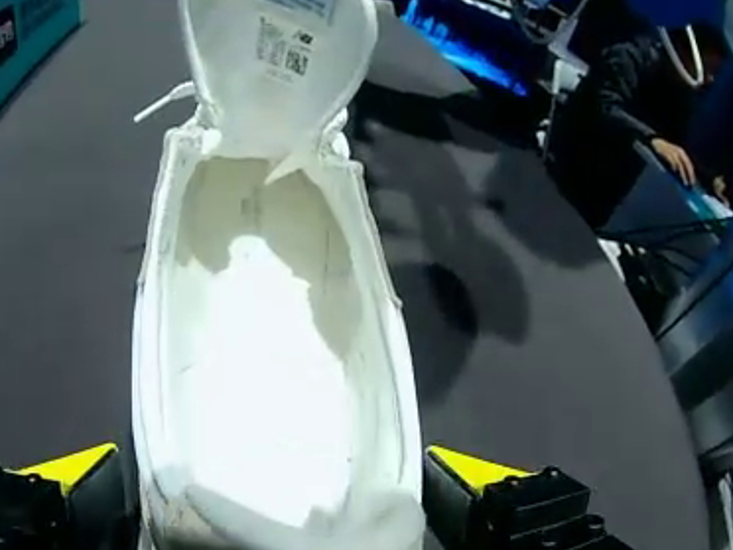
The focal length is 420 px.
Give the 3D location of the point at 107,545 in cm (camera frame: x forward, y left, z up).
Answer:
(11.8, 10.0, -11.0)

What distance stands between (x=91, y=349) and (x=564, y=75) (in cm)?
180.1

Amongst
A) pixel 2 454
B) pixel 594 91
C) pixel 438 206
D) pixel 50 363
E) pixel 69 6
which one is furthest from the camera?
pixel 594 91

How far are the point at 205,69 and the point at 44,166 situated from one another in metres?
0.206

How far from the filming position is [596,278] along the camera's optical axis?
0.346 metres

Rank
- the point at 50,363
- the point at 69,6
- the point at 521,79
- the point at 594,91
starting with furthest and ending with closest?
the point at 521,79 > the point at 594,91 > the point at 69,6 > the point at 50,363

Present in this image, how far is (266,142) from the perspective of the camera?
175 mm

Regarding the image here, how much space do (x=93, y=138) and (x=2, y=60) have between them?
0.544 feet

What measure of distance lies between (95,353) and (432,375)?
17.7 centimetres

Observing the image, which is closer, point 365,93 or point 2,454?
point 2,454

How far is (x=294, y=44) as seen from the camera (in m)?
0.135

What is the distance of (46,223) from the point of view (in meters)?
0.205

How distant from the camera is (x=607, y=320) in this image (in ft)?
1.029

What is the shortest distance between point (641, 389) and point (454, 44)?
260.8 cm

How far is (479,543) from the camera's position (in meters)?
0.071

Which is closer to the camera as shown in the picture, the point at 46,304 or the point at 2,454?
the point at 2,454

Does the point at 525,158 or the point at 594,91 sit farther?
the point at 594,91

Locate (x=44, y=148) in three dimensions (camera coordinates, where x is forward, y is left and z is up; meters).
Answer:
(0.247, 0.248, 0.108)

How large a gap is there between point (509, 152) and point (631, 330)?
0.242 m

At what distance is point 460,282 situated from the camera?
0.279 m

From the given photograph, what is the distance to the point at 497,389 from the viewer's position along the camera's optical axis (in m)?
0.232

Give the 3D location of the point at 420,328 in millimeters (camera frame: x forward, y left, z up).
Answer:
(243, -32, -31)

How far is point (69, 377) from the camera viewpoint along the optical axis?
15.6cm
